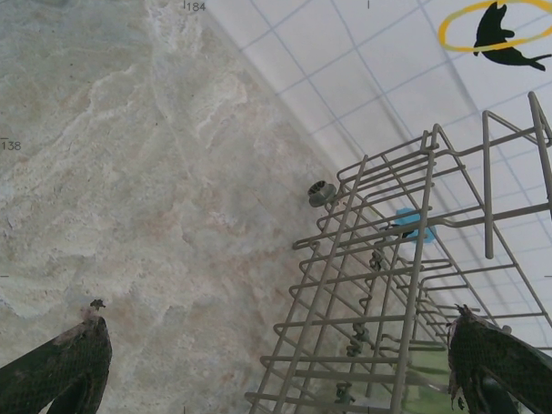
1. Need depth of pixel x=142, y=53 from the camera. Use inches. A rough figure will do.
13
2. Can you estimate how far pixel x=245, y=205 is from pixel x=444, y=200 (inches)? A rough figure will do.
13
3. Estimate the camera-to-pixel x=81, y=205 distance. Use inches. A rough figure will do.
10
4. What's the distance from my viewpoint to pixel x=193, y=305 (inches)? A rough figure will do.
12
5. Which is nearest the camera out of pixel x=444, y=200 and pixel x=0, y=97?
pixel x=0, y=97
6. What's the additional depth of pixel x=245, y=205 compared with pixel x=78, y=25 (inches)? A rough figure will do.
3
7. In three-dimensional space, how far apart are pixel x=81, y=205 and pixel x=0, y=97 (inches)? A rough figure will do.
3
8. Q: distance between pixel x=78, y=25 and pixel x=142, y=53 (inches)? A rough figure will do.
2
